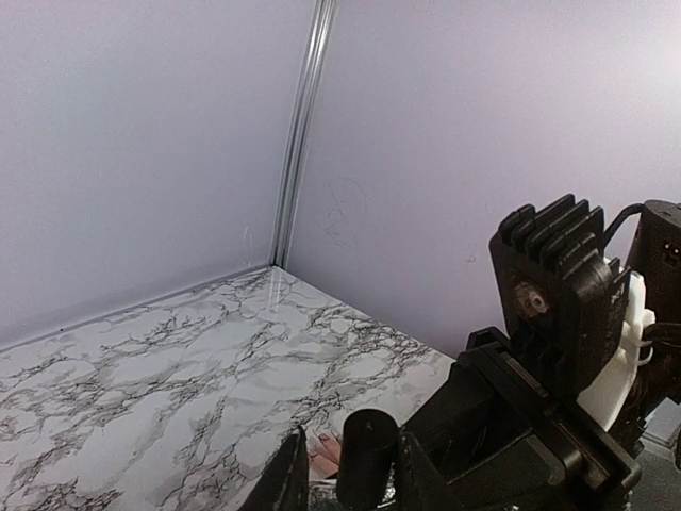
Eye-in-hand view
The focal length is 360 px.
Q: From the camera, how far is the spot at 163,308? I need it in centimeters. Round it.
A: Approx. 60 cm.
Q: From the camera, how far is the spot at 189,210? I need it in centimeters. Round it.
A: Approx. 65 cm.
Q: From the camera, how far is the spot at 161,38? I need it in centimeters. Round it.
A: Approx. 46 cm.
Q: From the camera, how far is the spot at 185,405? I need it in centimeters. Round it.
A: Approx. 42 cm.
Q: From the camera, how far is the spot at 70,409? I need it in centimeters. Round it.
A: Approx. 34 cm.
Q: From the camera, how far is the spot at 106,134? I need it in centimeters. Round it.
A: Approx. 46 cm.
